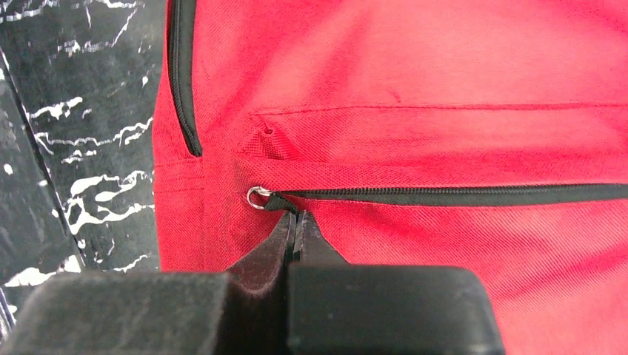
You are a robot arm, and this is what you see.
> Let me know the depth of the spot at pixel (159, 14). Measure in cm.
26.2 cm.
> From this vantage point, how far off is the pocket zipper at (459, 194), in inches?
6.0 in.
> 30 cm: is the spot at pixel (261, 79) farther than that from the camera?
No.
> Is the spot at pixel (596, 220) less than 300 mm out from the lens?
Yes.
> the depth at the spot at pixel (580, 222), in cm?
15.9 cm.
